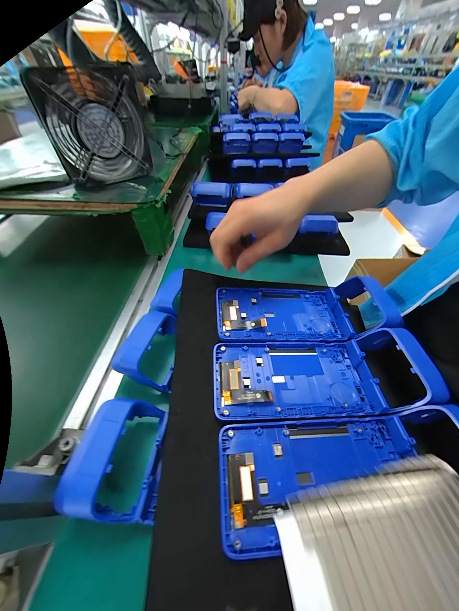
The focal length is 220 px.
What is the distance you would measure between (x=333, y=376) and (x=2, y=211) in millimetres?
569

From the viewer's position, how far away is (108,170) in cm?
40.1

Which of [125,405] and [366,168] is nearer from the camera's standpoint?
[125,405]

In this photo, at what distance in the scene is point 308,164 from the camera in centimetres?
69.8

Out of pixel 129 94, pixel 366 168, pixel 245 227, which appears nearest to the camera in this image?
pixel 245 227

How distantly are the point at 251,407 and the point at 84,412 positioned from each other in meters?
0.19

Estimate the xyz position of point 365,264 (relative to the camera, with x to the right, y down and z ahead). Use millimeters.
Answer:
(663, -199, 1058)

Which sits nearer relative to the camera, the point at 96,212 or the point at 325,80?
the point at 96,212

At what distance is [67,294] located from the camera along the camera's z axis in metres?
0.47

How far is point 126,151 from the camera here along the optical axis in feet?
1.30

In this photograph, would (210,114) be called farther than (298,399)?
Yes

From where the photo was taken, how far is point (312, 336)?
0.27 metres

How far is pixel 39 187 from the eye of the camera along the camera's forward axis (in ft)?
1.29

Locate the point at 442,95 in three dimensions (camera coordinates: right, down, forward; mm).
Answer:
(230, -226, 233)

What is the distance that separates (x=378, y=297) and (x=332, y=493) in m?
0.23

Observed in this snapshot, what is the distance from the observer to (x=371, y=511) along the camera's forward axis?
116mm

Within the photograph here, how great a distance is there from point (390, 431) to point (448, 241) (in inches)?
7.71

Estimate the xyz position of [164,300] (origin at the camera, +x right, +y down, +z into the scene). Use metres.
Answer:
(-0.085, -0.006, 0.287)

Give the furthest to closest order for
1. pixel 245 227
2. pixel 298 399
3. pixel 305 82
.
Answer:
pixel 305 82 → pixel 245 227 → pixel 298 399

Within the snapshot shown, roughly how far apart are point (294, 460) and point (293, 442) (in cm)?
1.3

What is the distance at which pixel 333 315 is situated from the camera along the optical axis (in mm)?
298

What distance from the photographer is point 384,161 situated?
0.29 metres

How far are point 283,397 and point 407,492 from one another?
0.11 meters
